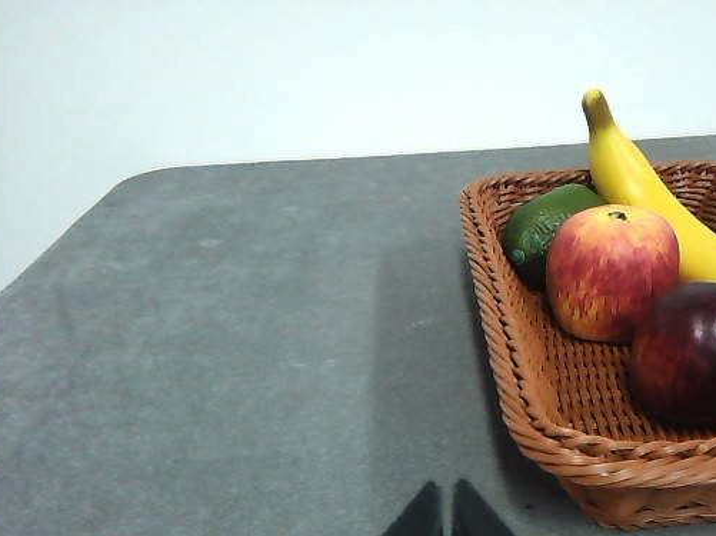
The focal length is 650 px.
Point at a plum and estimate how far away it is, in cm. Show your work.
Pixel: (705, 352)
Opposite edges: (699, 425), (712, 283)
Apparent size = √((712 − 699)² + (425 − 283)²) = 143 px
True size ≈ 6.2 cm
Depth = focal length × true size / apparent size = 650 × 6.2 / 143 = 28.2 cm
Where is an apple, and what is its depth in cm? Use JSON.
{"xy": [612, 270], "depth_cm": 32.2}
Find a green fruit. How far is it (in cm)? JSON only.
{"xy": [545, 229], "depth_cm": 38.4}
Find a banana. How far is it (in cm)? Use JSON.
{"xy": [689, 220], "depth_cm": 38.1}
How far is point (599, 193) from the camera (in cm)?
42.1
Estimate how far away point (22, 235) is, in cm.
71.9
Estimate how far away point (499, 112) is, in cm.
69.3
